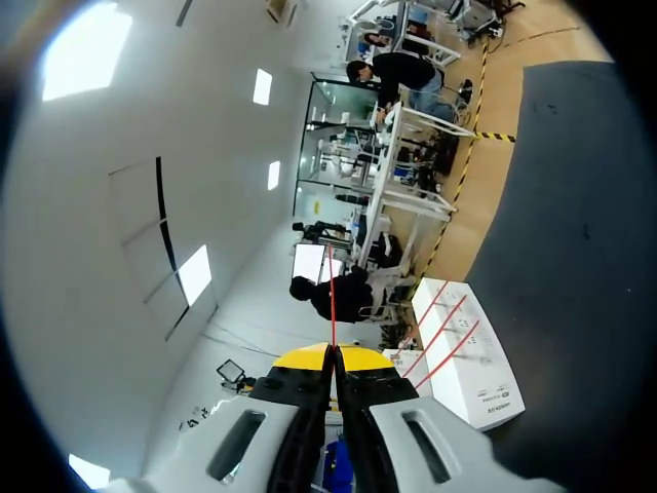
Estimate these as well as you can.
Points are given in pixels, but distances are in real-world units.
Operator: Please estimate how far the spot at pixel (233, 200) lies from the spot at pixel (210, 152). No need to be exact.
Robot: 101 centimeters
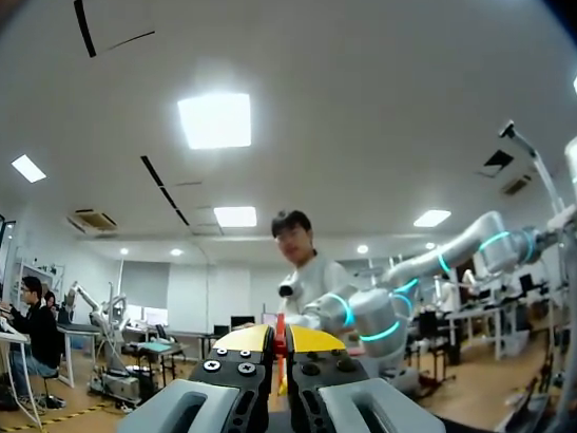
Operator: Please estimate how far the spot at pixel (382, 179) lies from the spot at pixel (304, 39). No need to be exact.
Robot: 202 centimeters
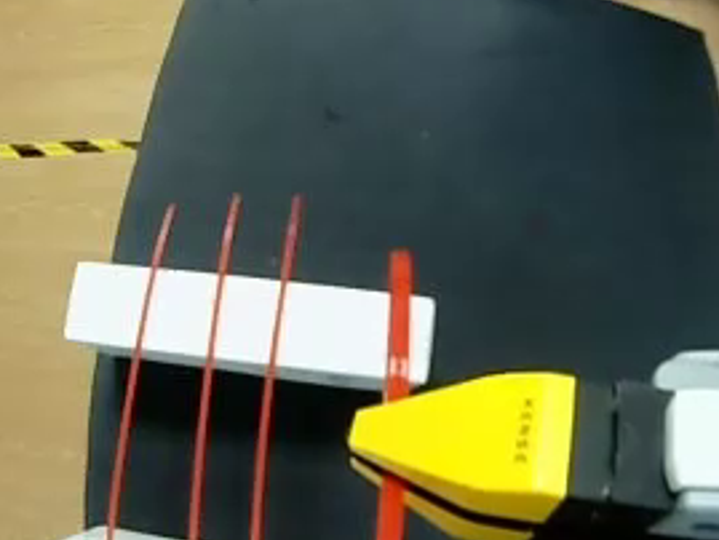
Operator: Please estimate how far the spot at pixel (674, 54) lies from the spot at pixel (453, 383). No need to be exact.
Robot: 53 centimeters
